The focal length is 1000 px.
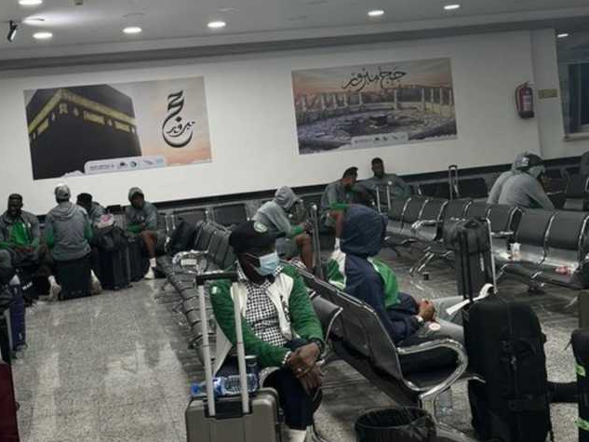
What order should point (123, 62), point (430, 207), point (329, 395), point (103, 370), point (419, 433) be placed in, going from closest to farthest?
point (419, 433) < point (329, 395) < point (103, 370) < point (430, 207) < point (123, 62)

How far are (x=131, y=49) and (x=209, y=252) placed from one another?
6.28 metres

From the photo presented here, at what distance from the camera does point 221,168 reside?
1628cm

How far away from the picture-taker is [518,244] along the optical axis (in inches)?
356

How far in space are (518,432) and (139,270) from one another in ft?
33.1

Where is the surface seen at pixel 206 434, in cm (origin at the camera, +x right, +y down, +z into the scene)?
(-34, 83, 387)

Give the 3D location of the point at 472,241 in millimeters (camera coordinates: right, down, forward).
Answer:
(1202, 138, 6696)

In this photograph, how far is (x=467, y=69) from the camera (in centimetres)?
1715

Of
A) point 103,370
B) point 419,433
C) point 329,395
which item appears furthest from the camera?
point 103,370

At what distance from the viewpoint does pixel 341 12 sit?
1401 cm

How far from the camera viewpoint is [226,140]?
16.3 metres

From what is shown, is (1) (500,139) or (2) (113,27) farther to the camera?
(1) (500,139)

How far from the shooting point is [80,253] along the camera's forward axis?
12.7 m

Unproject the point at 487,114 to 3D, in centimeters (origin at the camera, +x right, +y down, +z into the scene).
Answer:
(335, -184, 1722)

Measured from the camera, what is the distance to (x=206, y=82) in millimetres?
16181

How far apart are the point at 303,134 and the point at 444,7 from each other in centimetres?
331

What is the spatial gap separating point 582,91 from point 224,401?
15.4 meters

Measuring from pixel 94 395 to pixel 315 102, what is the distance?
10.4 meters

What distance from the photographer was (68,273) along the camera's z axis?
12.6 metres

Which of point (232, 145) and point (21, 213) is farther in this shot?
point (232, 145)

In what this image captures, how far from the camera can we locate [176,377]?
718 centimetres

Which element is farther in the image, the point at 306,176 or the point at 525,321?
the point at 306,176

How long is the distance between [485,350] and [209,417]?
52.7 inches
